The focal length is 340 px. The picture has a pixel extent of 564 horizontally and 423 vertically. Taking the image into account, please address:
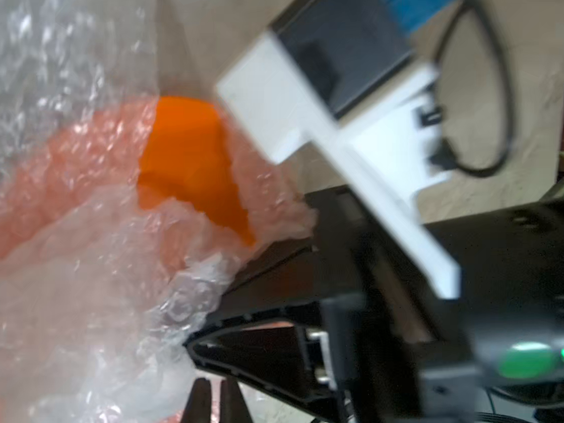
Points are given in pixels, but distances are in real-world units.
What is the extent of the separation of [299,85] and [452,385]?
0.278ft

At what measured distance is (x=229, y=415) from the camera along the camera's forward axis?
0.08m

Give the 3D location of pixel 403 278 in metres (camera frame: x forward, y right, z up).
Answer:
(0.123, 0.038, -0.021)

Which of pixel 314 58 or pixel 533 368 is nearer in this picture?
pixel 314 58

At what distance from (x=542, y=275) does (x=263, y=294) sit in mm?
89

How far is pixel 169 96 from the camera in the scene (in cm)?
13.9

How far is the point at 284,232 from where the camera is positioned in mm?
154

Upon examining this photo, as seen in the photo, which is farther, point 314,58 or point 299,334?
point 299,334

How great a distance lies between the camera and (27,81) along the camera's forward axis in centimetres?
10.3

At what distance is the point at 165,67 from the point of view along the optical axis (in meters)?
0.14

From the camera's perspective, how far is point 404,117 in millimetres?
105

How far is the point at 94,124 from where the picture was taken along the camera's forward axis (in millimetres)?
118

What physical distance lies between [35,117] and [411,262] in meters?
0.14

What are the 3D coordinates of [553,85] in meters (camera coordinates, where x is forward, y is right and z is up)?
(0.457, 0.301, 0.135)

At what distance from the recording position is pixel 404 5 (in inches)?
3.77

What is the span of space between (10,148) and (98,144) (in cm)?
3.0

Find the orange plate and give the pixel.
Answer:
[185, 155]

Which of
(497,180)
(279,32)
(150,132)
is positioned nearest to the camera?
(279,32)
